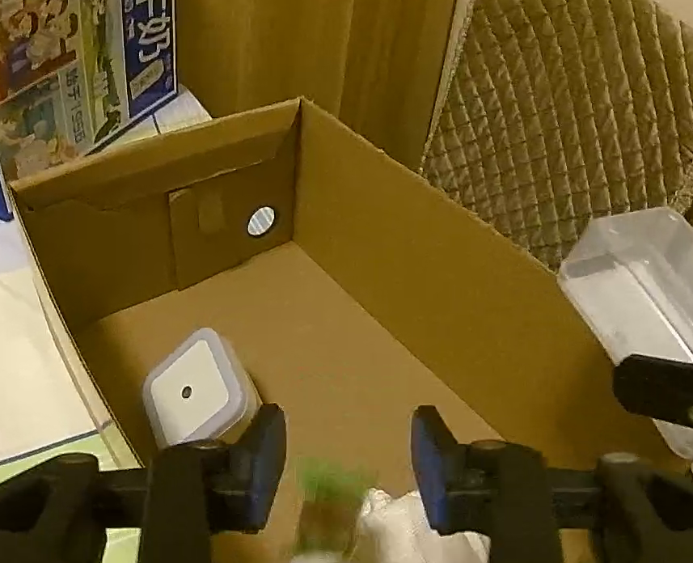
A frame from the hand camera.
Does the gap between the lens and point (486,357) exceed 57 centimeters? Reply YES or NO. NO
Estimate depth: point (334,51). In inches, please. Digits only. 32.2
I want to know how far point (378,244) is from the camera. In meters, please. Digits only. 0.405
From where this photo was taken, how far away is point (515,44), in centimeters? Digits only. 74.3
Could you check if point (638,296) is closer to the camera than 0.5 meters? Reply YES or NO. YES
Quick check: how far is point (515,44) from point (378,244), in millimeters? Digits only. 491
